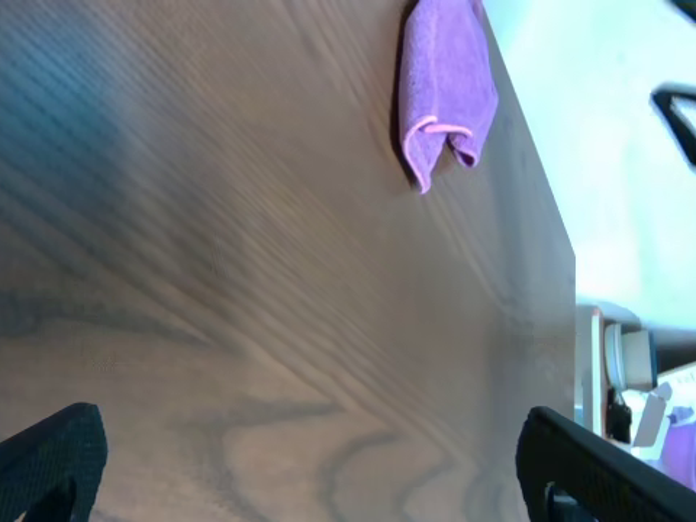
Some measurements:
TCP correction for the cloth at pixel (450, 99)	right 4.7 inches, then up 0.9 inches
the cloth forward distance from tips along the gripper's axis	13.3 inches
